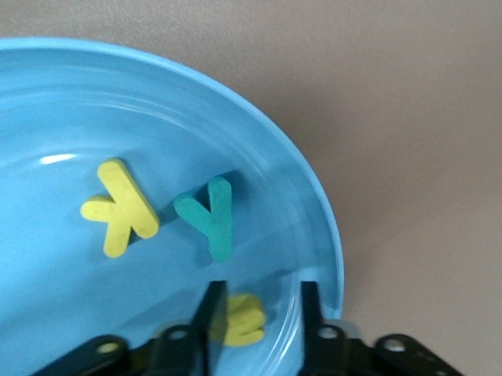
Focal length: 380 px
Relative to the gripper's current aim, how far over and up or down is the blue plate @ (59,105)?
1. 6.8 cm to the right, then 8.3 cm up
2. 6.8 cm to the left, then 8.3 cm up
3. 6.8 cm to the right, then 8.3 cm down
4. 6.8 cm to the left, then 8.3 cm down
2. 6.8 cm to the left, then 8.3 cm up

What distance is the blue plate from the camera at?
1. 63.6 cm
2. 28.9 cm
3. 13.1 cm
4. 6.0 cm
3. 13.1 cm

